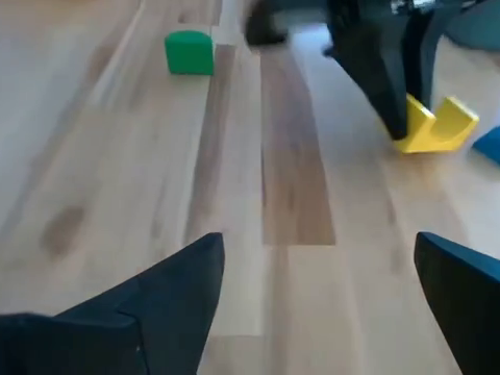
Question: Is the green block at column 189, row 45 more than 0.02 m wide from edge to edge? Format: JSON
Answer: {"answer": true}

Question: In the camera view, which way is the green block at column 189, row 45 from the yellow block at column 427, row 136: left or right? Format: JSON
Answer: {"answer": "left"}

Question: is the green block at column 189, row 45 down or up from the yellow block at column 427, row 136 in the photo? one word answer
Format: JSON
Answer: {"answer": "up"}

